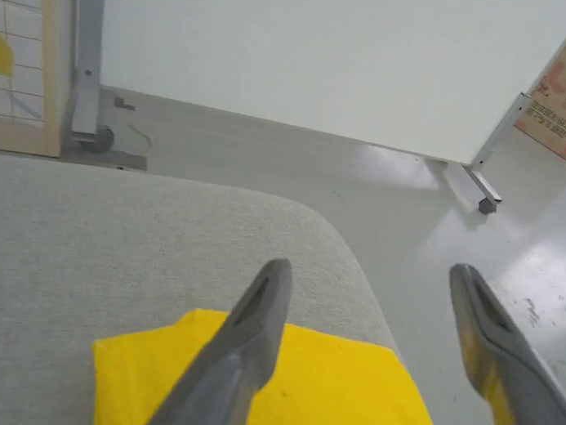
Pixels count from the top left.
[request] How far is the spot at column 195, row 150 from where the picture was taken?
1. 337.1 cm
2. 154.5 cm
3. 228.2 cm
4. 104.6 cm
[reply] 4. 104.6 cm
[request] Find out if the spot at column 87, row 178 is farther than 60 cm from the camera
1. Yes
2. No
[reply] 2. No
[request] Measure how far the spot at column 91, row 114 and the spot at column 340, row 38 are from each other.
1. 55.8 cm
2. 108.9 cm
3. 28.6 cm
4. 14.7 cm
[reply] 1. 55.8 cm
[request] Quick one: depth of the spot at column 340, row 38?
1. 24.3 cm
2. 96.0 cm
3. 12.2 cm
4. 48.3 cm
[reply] 2. 96.0 cm
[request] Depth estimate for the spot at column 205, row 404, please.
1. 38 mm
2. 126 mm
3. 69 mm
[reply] 3. 69 mm
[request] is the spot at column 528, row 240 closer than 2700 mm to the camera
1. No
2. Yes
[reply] 2. Yes
